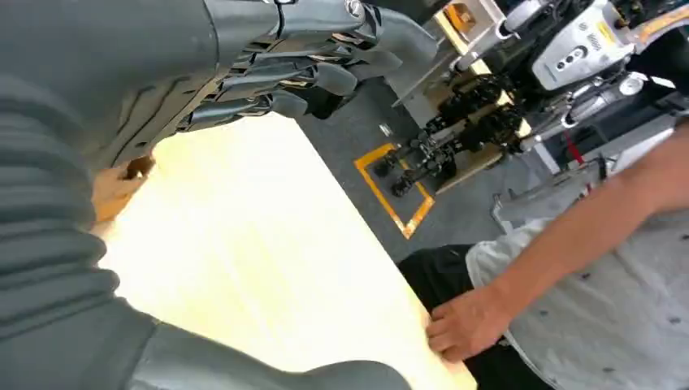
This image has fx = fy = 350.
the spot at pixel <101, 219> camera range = 307 mm
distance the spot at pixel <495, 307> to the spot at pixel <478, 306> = 23 mm
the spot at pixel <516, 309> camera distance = 479 mm
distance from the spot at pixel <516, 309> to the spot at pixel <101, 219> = 497 mm
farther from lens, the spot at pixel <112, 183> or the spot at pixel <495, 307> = The spot at pixel <495, 307>
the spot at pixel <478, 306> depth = 485 mm
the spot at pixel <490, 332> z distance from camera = 476 mm
